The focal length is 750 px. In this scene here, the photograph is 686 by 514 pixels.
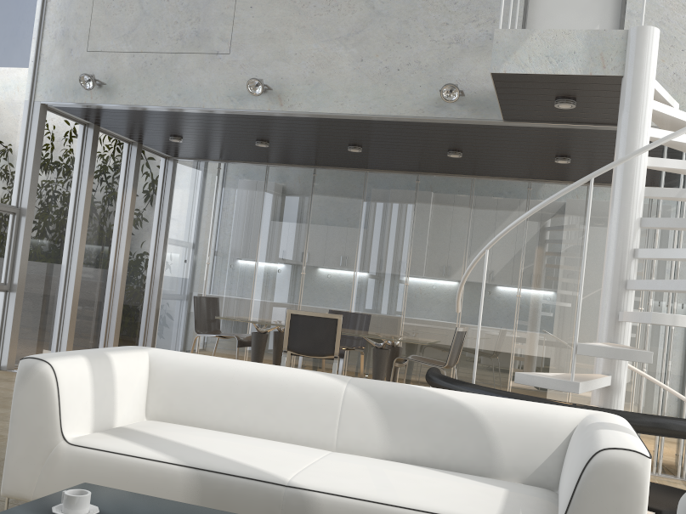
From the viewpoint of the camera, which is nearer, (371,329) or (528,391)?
(528,391)

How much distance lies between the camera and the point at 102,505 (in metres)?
2.31

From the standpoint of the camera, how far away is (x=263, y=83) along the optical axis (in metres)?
6.71

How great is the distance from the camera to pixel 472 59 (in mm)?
6378

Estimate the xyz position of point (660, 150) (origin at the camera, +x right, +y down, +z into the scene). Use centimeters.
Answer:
(282, -94, 672)

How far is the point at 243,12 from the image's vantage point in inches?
275

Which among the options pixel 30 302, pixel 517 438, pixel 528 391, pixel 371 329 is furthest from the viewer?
pixel 371 329

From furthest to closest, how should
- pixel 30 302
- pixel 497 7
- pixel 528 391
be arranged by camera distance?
pixel 528 391 > pixel 30 302 > pixel 497 7

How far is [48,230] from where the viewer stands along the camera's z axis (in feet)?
26.2

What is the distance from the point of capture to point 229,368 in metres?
3.80

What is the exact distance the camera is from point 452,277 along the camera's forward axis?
29.7 feet

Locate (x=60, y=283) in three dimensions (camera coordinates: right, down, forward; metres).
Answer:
(-3.10, 0.29, 8.27)

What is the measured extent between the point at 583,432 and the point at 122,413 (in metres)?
2.12

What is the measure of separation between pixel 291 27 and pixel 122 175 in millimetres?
3436

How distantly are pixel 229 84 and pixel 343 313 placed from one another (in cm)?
308

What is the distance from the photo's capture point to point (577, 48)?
4.93 metres

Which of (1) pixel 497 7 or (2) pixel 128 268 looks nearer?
(1) pixel 497 7

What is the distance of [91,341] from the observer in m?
8.91

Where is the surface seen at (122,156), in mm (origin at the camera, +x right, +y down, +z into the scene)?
(-2687, -1223, 9194)

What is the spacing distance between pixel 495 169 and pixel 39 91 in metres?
4.88

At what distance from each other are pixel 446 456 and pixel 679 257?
201 centimetres

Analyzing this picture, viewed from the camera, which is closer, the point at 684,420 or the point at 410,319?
the point at 684,420

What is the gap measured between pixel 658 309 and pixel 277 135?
4064mm
